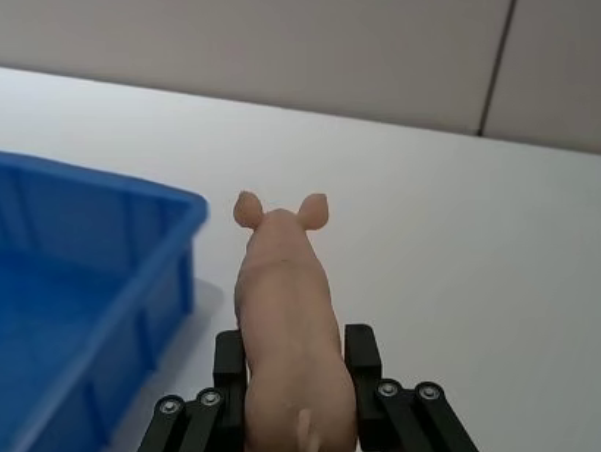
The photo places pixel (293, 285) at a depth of 16.9 centimetres.
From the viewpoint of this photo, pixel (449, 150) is 53.1 centimetres away.
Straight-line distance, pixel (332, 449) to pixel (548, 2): 46.3 centimetres.
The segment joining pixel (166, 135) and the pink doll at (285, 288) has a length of 38.9 centimetres.
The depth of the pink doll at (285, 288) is 16.8 centimetres.
